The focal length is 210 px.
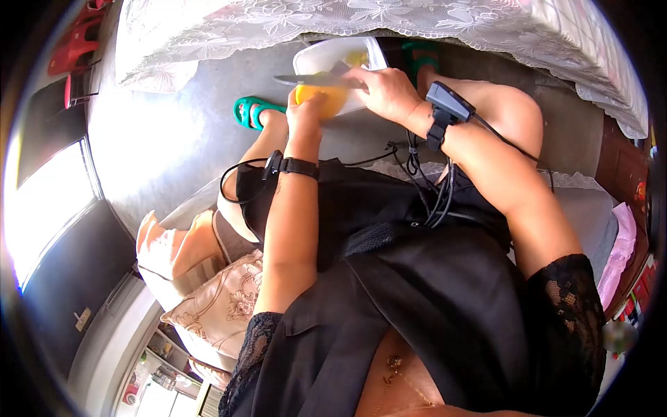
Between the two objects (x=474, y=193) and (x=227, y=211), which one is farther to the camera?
(x=227, y=211)

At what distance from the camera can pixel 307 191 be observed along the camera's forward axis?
35.4cm

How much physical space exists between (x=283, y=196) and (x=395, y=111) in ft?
0.743

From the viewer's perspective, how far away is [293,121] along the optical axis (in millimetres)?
365

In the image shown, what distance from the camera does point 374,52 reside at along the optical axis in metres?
0.414

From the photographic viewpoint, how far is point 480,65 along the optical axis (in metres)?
0.553

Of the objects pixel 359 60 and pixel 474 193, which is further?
pixel 359 60

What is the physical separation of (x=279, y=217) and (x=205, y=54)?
33.4 centimetres

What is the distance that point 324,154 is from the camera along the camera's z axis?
841 millimetres

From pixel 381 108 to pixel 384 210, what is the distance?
6.65 inches

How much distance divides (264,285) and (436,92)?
0.366 meters

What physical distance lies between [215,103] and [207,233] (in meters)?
0.617

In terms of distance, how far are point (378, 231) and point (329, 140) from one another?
57.1 centimetres

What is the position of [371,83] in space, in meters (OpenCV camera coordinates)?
(0.051, -0.189, 0.286)

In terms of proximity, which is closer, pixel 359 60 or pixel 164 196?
pixel 359 60

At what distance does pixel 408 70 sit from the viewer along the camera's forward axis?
0.637 metres

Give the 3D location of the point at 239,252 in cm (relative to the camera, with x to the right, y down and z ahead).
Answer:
(-26.8, 12.4, 52.6)

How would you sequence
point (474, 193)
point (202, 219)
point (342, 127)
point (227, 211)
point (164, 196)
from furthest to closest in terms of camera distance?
point (164, 196) → point (342, 127) → point (202, 219) → point (227, 211) → point (474, 193)

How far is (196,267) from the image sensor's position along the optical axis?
447mm

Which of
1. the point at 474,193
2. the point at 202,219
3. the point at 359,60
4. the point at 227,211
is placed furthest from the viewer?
the point at 359,60

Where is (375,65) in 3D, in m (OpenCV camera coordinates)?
(0.091, -0.350, 0.443)

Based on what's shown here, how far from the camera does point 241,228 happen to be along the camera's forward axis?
355 mm

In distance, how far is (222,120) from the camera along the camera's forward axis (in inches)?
30.64
